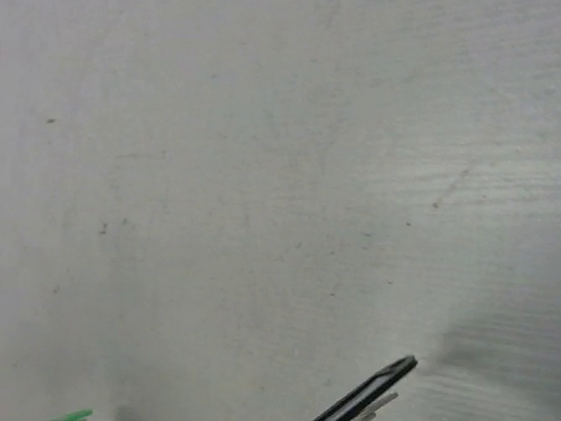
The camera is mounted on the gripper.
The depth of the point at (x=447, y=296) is 17.7 cm.
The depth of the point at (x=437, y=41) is 17.3 cm.
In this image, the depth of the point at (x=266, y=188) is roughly 23.2 cm.
